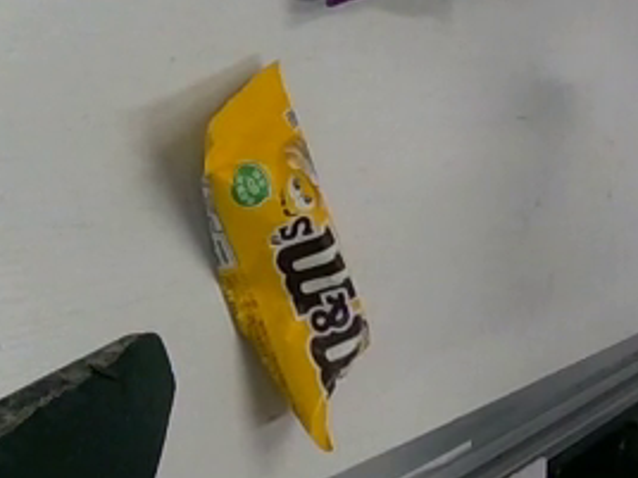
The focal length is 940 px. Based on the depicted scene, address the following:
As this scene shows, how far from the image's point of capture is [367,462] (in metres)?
0.428

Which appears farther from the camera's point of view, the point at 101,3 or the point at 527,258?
the point at 527,258

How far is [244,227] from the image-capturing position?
1.091 feet

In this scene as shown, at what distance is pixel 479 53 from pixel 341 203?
0.428 feet

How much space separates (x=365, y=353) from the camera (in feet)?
1.379

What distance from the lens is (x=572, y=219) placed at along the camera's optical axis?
56.8 centimetres

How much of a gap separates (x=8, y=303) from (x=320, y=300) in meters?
0.114

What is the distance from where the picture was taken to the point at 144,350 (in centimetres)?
14.5

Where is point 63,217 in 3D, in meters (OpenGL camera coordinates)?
(-0.078, 0.006, -0.303)

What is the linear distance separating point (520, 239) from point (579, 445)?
6.30 inches

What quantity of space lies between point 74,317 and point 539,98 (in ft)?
1.031

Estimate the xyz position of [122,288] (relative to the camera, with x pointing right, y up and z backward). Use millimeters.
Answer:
(-64, -17, -322)

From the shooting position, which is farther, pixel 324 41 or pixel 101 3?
pixel 324 41

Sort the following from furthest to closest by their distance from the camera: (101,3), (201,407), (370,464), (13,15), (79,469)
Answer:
(370,464) > (201,407) > (101,3) > (13,15) > (79,469)

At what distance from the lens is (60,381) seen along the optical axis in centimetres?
12.5

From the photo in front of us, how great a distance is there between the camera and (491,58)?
484mm

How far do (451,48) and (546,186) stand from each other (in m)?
0.123

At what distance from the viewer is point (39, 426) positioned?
11.1 centimetres

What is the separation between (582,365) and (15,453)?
532mm

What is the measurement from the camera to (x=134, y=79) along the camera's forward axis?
32.0 cm

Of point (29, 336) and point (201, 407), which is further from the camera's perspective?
point (201, 407)

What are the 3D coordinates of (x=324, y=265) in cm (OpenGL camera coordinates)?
(0.3, -1.0, -35.4)

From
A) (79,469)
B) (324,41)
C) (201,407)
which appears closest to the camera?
(79,469)
